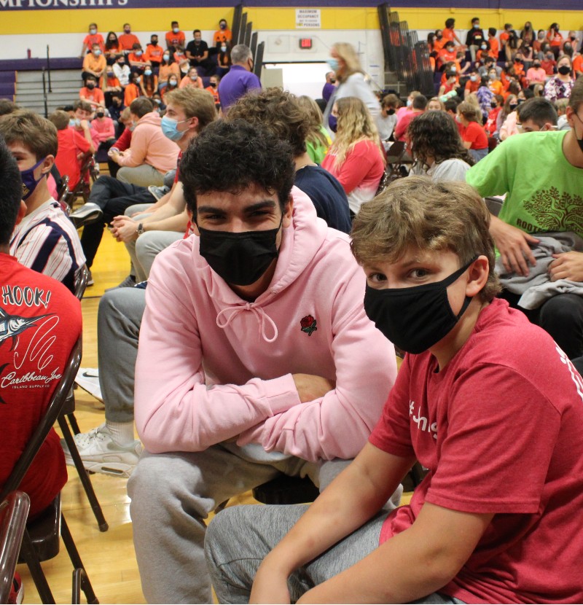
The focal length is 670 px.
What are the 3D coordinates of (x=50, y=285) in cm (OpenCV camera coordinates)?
(-55, -4, 154)

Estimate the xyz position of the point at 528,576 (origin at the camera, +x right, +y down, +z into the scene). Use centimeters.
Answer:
(36, 42, 102)

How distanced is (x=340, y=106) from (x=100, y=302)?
2.48 meters

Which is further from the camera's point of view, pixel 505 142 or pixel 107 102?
pixel 107 102

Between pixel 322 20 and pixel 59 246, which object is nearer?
pixel 59 246

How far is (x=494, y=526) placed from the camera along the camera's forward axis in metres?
1.05

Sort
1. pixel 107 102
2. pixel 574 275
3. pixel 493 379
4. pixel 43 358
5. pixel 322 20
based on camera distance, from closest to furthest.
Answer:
pixel 493 379 < pixel 43 358 < pixel 574 275 < pixel 107 102 < pixel 322 20

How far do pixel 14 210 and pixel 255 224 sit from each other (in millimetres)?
545

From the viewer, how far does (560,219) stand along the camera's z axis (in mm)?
2332

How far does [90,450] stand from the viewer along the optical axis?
8.61ft

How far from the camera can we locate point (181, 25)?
18.4 m

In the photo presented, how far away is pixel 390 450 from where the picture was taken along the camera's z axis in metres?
1.31

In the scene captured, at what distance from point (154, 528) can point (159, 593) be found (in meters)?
0.16

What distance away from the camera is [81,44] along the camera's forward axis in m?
17.7

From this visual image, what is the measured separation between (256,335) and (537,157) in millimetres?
1284

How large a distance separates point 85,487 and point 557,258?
71.0 inches

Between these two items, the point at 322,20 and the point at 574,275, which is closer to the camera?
the point at 574,275

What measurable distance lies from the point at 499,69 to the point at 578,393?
1915 cm

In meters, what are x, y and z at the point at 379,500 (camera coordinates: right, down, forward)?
(0.17, 0.39, 1.32)

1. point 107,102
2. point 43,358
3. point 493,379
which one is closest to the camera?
point 493,379

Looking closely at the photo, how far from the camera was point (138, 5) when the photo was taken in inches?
709

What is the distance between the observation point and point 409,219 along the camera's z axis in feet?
3.75

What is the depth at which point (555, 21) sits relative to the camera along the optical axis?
69.2ft
